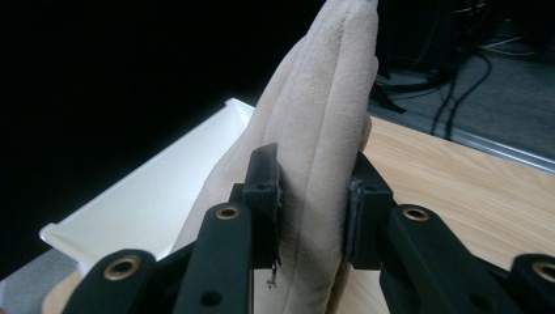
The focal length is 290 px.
### i need the depth for the surface at x=389, y=145
Round it. Answer in a sentence.
In camera coordinates, the surface at x=389, y=145 has a depth of 46 centimetres.

### Are the camera and the surface at x=546, y=119 separated by more than 60 centimetres?
Yes.

### Distance of the surface at x=312, y=79 relative to the surface at x=496, y=63? Round it. Answer in a sentence.
A string stretched from the surface at x=496, y=63 to the surface at x=312, y=79 would measure 187 centimetres.

### Does the surface at x=496, y=63 or the surface at x=312, y=79 sit farther from the camera? Answer in a sentence.
When the surface at x=496, y=63 and the surface at x=312, y=79 are compared by camera distance, the farther is the surface at x=496, y=63.

